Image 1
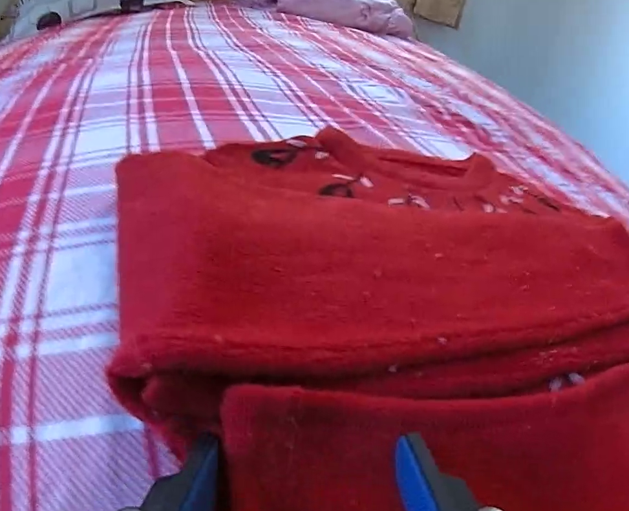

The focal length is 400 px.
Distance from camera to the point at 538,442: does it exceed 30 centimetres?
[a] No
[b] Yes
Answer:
[a] No
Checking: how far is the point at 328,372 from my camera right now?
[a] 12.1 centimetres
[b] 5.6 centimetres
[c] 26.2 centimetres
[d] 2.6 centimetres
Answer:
[a] 12.1 centimetres
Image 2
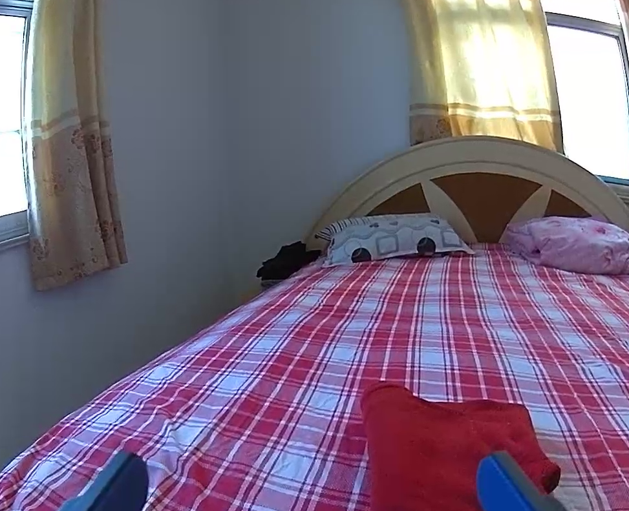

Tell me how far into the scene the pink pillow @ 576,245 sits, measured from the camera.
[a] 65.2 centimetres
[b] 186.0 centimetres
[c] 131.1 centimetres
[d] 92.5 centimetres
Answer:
[c] 131.1 centimetres
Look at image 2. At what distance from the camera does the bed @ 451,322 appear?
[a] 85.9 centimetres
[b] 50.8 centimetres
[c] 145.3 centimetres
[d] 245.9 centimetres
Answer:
[a] 85.9 centimetres
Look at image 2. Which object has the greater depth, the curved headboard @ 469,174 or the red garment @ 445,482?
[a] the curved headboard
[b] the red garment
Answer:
[a] the curved headboard
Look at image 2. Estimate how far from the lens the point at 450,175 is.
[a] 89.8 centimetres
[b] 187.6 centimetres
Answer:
[b] 187.6 centimetres
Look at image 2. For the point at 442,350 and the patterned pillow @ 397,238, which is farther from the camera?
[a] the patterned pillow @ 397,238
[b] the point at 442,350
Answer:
[a] the patterned pillow @ 397,238
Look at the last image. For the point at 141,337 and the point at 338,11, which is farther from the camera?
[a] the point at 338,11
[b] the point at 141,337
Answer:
[a] the point at 338,11
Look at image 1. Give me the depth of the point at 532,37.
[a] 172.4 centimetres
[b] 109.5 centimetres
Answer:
[a] 172.4 centimetres
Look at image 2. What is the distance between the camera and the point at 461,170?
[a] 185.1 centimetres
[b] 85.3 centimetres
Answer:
[a] 185.1 centimetres
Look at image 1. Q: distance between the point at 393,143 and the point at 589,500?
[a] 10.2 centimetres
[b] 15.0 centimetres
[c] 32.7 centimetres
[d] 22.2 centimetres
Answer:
[c] 32.7 centimetres
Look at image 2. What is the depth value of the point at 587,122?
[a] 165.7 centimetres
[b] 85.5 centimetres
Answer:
[a] 165.7 centimetres
